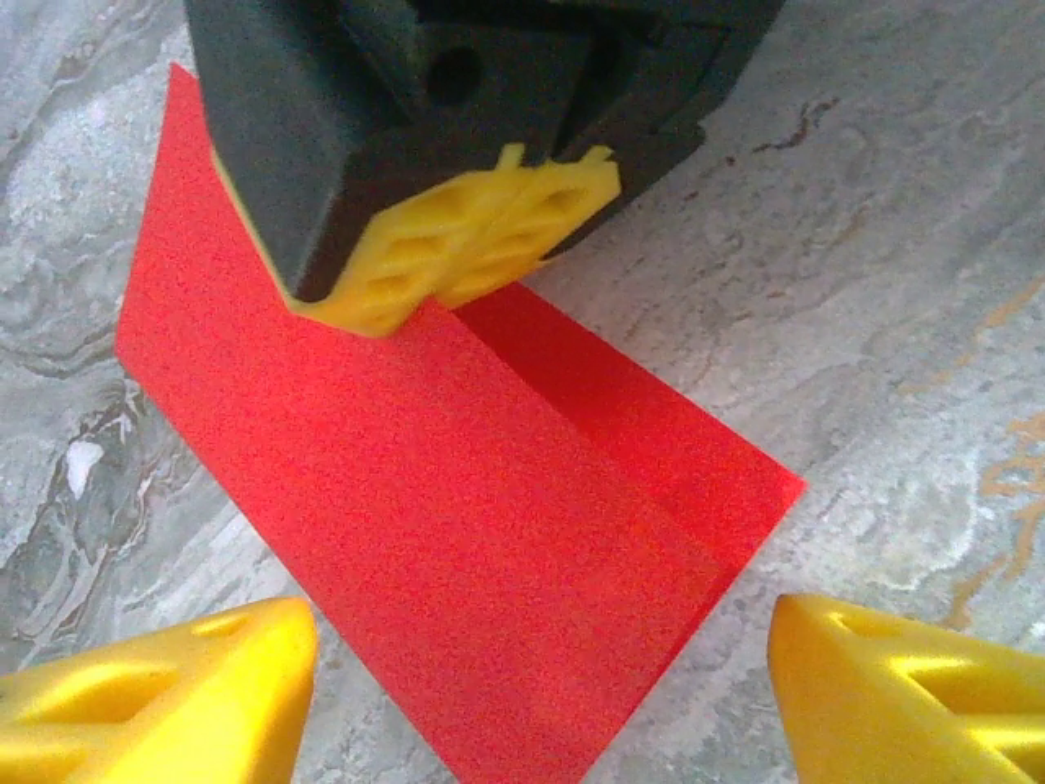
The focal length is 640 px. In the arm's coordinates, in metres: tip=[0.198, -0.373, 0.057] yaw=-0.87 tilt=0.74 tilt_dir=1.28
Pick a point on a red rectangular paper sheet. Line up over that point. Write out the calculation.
Red rectangular paper sheet: pixel (510, 515)
Spot straight below the gripper: (585, 614)
Gap right in the image: about -0.013 m
Gap up in the image: about 0.017 m
Image right, in the arm's axes = (cos(yaw), sin(yaw)) = (cos(-0.87), sin(-0.87)) = (0.645, -0.764)
Image up, in the arm's axes = (-sin(yaw), cos(yaw)) = (0.764, 0.645)
Move = gap right * image right + gap up * image up = -0.013 * (0.645, -0.764) + 0.017 * (0.764, 0.645) = (0.005, 0.021) m
Target = tip + move = (0.198, -0.373) + (0.005, 0.021) = (0.203, -0.352) m
Distance to move = sqrt(0.005^2 + 0.021^2) = 0.022 m
Lined up to begin with (within 0.02 m)? 0.022 >= 0.02, so no
